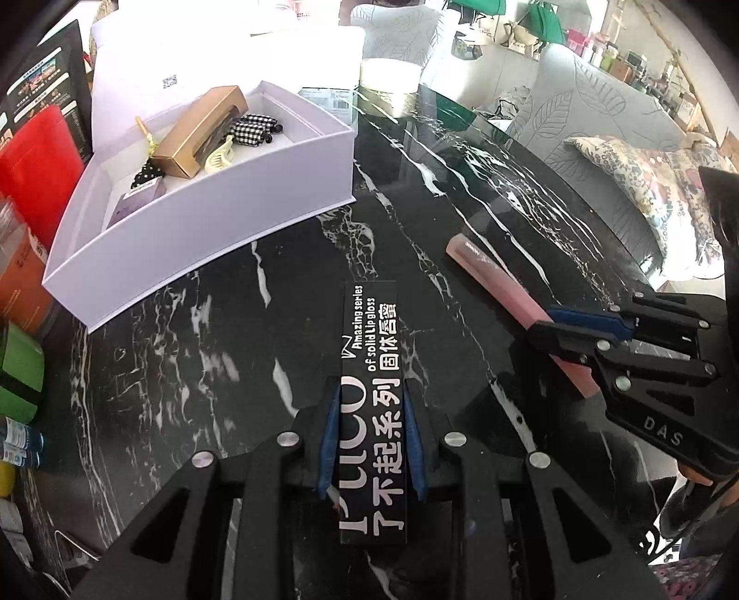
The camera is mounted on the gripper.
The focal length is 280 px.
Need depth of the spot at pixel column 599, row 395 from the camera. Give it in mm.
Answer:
~132 millimeters.
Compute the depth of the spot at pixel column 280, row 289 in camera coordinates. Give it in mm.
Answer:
~155 millimeters.
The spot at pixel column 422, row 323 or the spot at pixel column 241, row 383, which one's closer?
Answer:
The spot at pixel column 241, row 383.
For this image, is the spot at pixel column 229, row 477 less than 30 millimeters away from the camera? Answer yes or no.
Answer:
No.
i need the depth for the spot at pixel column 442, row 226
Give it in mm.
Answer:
~190 millimeters.
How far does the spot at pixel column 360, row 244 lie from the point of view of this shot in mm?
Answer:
~175 millimeters.
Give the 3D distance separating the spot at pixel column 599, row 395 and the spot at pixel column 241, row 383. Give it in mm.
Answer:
~213 millimeters.
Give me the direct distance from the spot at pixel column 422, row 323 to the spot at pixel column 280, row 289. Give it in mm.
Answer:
~81 millimeters.
